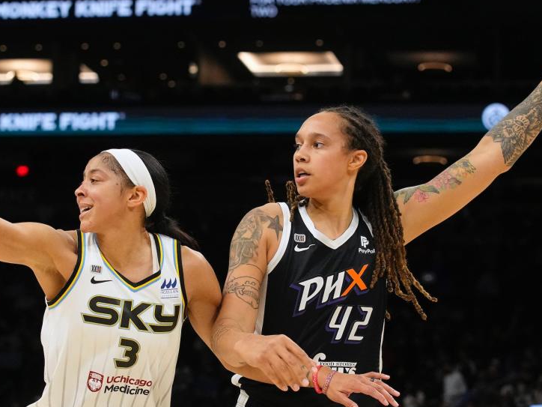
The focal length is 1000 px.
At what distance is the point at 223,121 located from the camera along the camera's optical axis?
19047 mm

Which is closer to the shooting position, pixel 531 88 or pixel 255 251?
pixel 255 251

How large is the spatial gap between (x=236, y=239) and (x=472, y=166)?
1150 mm

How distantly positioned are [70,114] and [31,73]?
8207 mm

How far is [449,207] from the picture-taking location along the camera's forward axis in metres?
4.40

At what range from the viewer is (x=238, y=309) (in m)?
3.86

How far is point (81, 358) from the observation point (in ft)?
12.8

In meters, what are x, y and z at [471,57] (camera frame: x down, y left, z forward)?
(-3.65, -5.00, 25.10)

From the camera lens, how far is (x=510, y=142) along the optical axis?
4.54 metres

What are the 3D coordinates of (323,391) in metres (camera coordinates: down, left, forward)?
(0.64, -0.18, 3.39)

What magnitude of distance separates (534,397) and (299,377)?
1289 centimetres

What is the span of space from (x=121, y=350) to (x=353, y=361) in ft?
3.02

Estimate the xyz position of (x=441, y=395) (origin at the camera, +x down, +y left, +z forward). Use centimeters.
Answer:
(335, -298, 1748)

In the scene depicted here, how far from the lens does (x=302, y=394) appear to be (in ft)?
12.7

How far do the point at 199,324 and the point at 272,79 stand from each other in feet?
67.5

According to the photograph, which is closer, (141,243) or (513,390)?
(141,243)

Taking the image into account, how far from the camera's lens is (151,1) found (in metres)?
18.8

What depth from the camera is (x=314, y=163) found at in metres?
4.09

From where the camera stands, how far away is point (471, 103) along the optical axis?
18.1 meters

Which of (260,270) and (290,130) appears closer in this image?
(260,270)

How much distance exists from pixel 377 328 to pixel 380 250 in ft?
1.08
